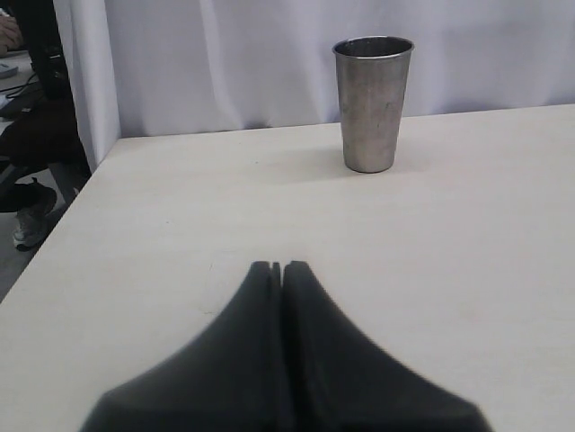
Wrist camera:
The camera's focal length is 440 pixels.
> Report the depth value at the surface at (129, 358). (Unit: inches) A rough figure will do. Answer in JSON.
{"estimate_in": 13}
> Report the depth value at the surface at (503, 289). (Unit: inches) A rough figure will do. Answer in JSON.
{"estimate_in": 14}
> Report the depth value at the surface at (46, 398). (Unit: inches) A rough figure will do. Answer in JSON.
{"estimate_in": 12}
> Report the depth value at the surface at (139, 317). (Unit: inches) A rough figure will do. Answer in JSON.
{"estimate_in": 15}
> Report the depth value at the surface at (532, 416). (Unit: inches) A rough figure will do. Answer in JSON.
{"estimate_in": 11}
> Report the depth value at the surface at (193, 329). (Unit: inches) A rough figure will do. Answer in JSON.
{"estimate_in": 14}
